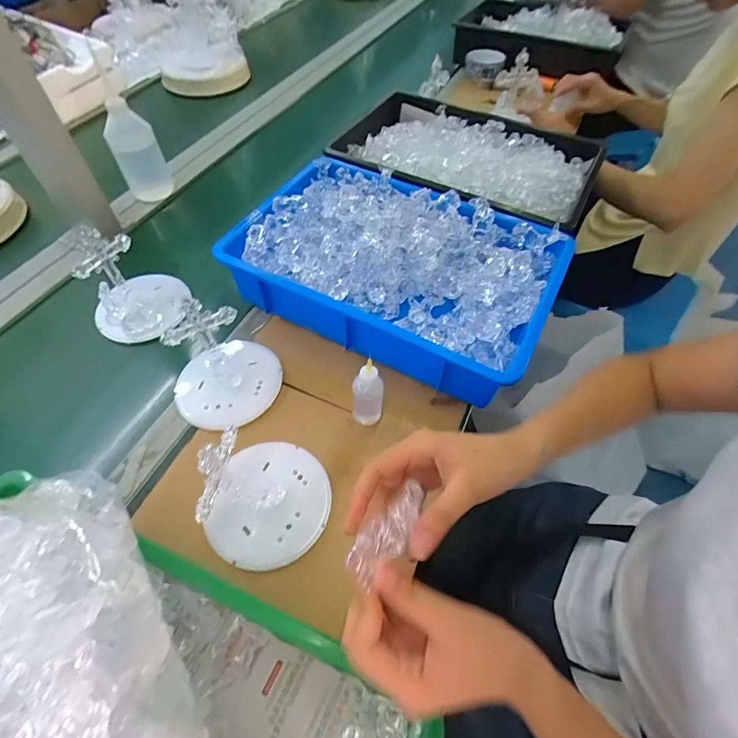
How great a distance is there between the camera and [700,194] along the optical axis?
0.688 meters

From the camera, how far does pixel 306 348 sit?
555 mm

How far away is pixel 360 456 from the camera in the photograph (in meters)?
0.477

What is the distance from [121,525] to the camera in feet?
1.024

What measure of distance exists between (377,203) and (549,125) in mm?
415

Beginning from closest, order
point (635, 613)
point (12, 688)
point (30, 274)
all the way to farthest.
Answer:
point (12, 688)
point (635, 613)
point (30, 274)

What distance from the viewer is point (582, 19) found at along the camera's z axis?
95.8cm

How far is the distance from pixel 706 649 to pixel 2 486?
0.531 metres

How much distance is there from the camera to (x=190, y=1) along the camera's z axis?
100.3 cm

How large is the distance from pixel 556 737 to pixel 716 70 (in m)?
0.945

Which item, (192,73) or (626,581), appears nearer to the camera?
(626,581)

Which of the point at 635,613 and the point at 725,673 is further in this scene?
the point at 635,613

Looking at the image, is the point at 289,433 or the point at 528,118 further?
the point at 528,118

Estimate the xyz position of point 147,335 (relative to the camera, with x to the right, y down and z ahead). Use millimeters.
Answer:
(-312, -46, 582)

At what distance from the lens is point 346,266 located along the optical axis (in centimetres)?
57.2

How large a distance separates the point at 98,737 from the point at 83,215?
710 mm

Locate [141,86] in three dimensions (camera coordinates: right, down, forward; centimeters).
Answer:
(-58.5, -72.8, 106.8)

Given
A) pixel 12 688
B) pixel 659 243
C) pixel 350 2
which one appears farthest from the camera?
pixel 350 2

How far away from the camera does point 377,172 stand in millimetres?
633

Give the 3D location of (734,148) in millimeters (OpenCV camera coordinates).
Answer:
(564, -341, 641)

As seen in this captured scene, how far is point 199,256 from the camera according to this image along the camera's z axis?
90.2 cm

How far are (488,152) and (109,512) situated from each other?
27.66 inches

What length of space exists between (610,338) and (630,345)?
0.272 meters
